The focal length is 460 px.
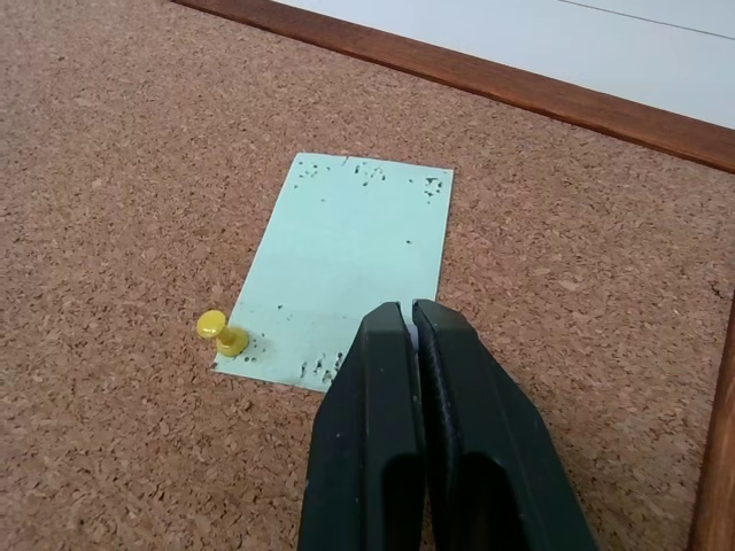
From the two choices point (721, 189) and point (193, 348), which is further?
point (721, 189)

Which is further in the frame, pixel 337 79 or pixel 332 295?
pixel 337 79

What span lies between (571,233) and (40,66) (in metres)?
0.214

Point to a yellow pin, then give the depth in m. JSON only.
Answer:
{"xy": [222, 333], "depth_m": 0.103}

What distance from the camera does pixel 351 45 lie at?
0.182 metres

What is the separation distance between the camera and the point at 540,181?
0.140 meters

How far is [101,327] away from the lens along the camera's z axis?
0.117 meters

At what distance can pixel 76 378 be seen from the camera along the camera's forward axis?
0.359 ft

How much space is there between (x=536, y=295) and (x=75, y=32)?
0.724 feet

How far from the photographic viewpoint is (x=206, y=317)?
4.07 inches

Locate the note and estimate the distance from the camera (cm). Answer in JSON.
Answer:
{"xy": [345, 265], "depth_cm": 12.5}

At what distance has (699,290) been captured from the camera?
0.117 metres

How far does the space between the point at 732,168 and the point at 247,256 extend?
0.500ft

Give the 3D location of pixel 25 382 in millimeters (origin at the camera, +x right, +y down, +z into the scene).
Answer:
(-82, 26, 109)

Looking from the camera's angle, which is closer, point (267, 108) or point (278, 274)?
point (278, 274)

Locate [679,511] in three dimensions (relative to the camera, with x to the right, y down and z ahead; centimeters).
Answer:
(6.4, 4.8, 9.0)

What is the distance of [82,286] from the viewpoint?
124mm

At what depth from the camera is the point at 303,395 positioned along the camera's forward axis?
10.5 centimetres

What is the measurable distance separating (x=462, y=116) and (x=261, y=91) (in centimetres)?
7.5
